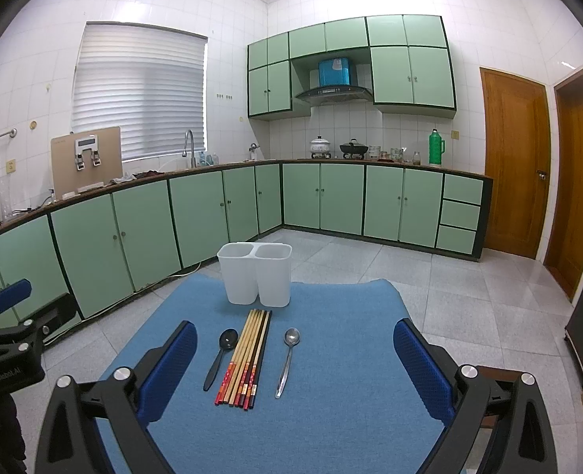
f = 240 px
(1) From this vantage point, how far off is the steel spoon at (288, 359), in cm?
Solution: That's 36.4 cm.
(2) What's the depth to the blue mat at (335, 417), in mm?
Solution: I'd say 253 mm.
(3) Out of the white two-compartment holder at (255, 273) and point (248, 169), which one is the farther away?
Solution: Point (248, 169), it's more distant.
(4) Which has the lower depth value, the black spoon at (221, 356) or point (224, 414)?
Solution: Point (224, 414) is closer to the camera.
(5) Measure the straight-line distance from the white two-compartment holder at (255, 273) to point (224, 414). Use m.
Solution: Just about 0.289 m.
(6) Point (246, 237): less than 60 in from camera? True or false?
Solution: false
